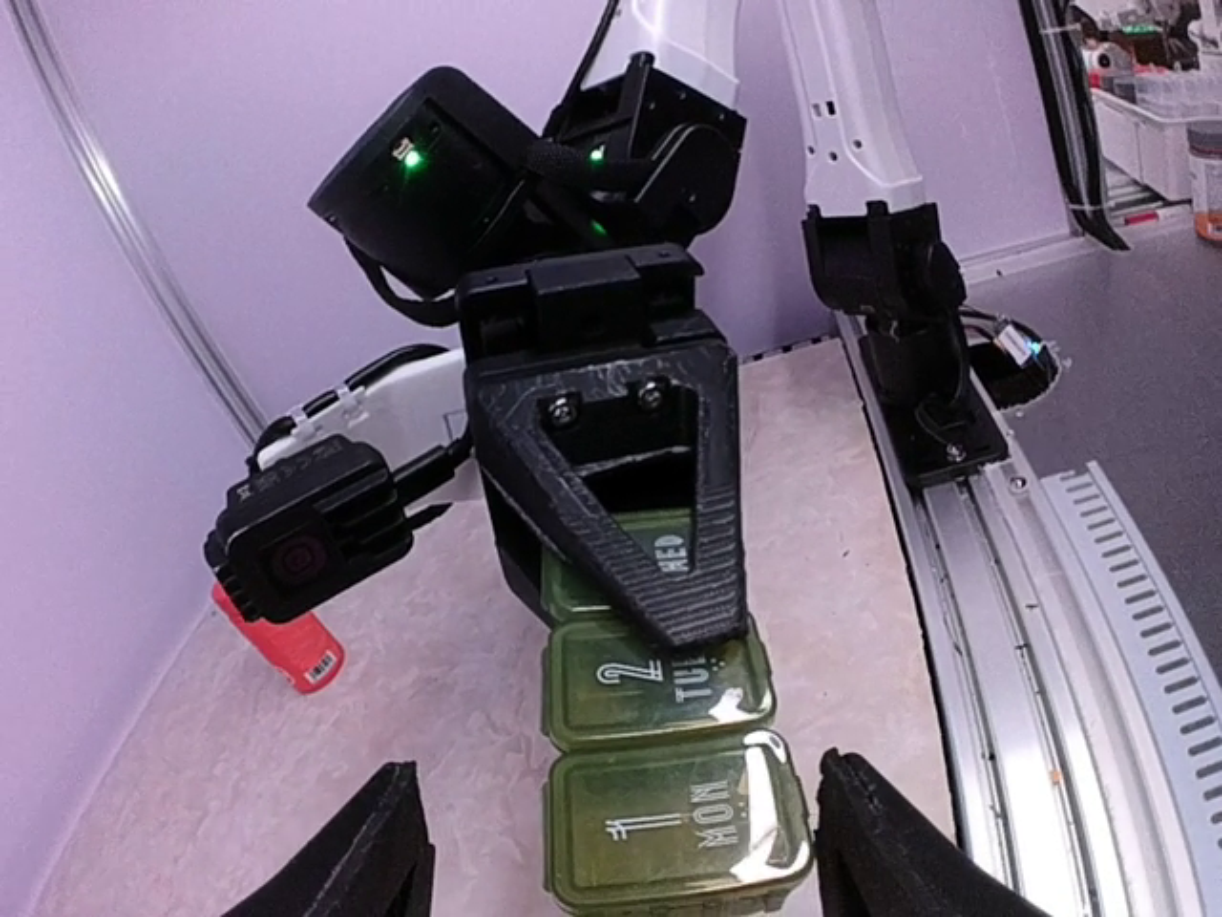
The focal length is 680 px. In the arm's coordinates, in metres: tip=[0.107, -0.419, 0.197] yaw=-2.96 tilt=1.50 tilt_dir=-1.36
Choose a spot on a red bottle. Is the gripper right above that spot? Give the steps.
Red bottle: at (298, 648)
Going straight down, the gripper lands at: (637, 810)
Gap right in the image: about -0.316 m
Gap up in the image: about 0.263 m
Image right, in the arm's axes = (cos(yaw), sin(yaw)) = (cos(-2.96), sin(-2.96)) = (-0.984, -0.181)
Image up, in the arm's axes = (-sin(yaw), cos(yaw)) = (0.181, -0.984)
Move = gap right * image right + gap up * image up = -0.316 * (-0.984, -0.181) + 0.263 * (0.181, -0.984) = (0.359, -0.202) m
Target = tip + move = (0.107, -0.419) + (0.359, -0.202) = (0.466, -0.621) m
Length of the move = sqrt(0.359^2 + (-0.202)^2) = 0.412 m
Lined up (within 0.02 m)? 0.412 >= 0.02, so no
